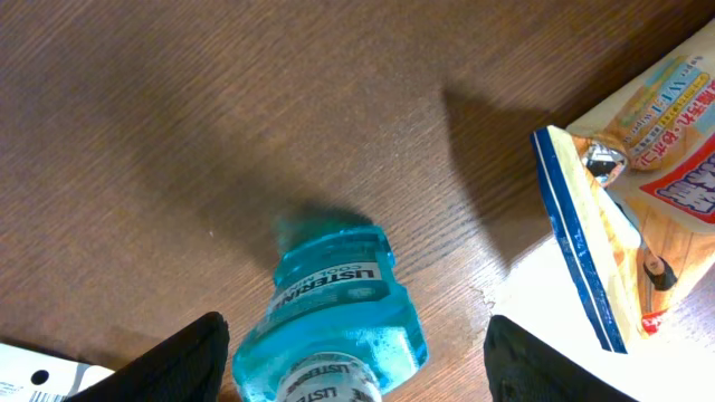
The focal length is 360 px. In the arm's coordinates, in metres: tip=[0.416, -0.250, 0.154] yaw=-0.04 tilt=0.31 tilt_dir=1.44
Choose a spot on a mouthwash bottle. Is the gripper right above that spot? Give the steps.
Mouthwash bottle: pixel (333, 347)
Spot straight below the gripper: (351, 284)
Error right in the picture ≈ -0.006 m
Error up in the picture ≈ -0.017 m
Picture right, in the arm's axes = (cos(yaw), sin(yaw)) = (cos(-0.04), sin(-0.04)) = (0.999, -0.040)
Picture up, in the arm's axes = (-sin(yaw), cos(yaw)) = (0.040, 0.999)
Move = error right × picture right + error up × picture up = -0.006 × (0.999, -0.040) + (-0.017) × (0.040, 0.999) = (-0.007, -0.017) m
Target = tip + move = (0.416, -0.250) + (-0.007, -0.017) = (0.409, -0.267) m
Distance to move = √((-0.007)² + (-0.017)²) = 0.018 m
Lined up (within 0.02 m)? 0.018 < 0.02, so yes
